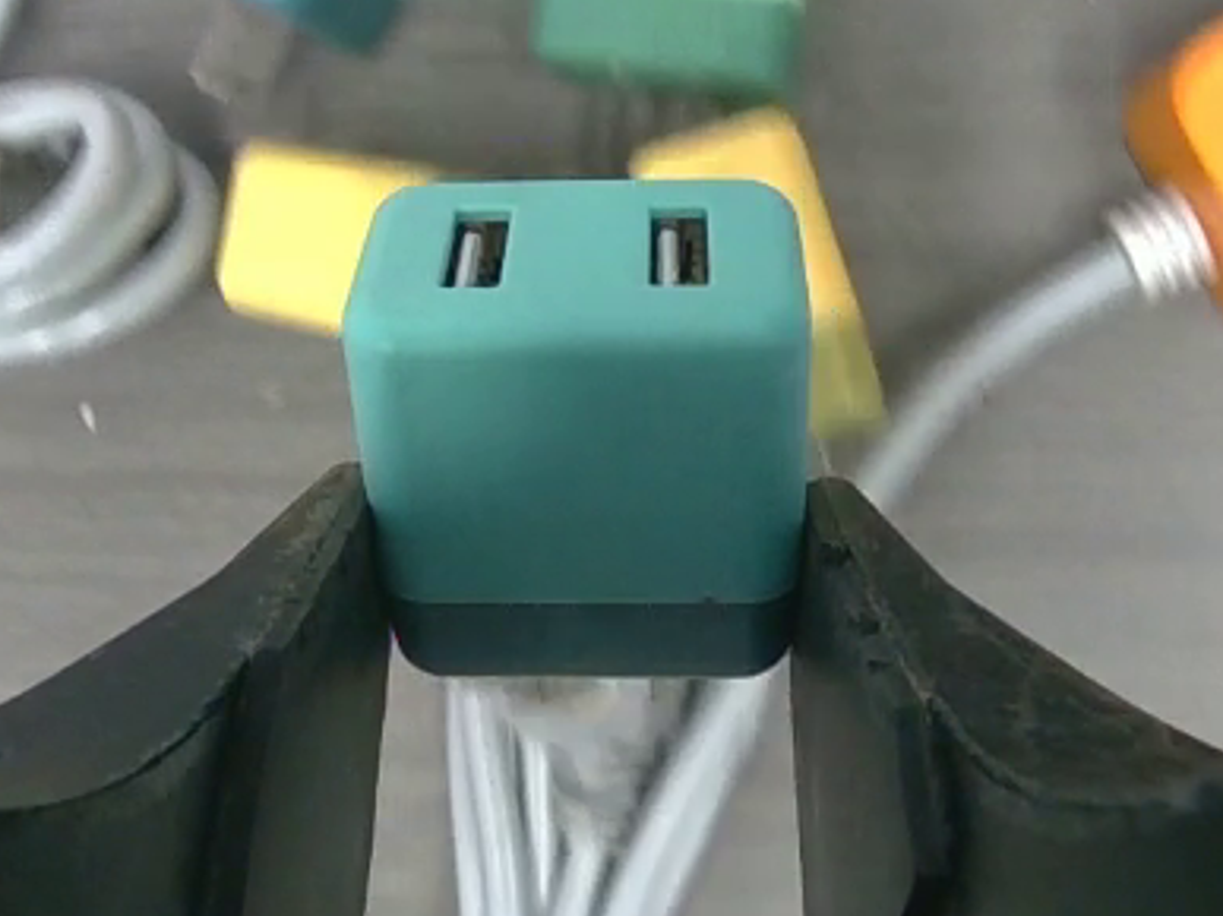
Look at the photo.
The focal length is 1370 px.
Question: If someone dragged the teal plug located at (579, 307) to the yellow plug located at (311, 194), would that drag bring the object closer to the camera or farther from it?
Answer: farther

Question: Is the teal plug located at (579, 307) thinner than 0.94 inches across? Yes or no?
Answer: no

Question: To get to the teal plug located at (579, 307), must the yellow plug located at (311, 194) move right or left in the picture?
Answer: right

